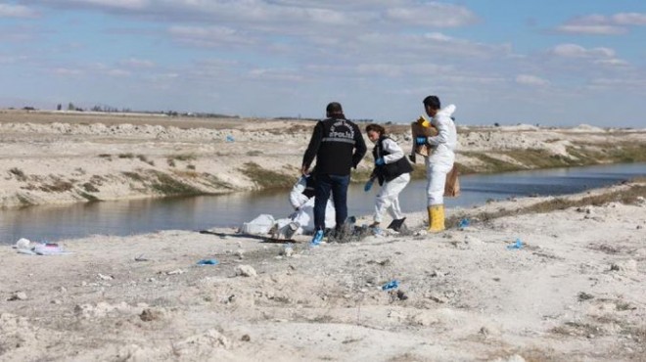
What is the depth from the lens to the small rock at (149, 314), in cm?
950.0
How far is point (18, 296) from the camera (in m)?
10.91
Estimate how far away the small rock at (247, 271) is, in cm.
1212.5
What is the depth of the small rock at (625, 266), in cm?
1363.3
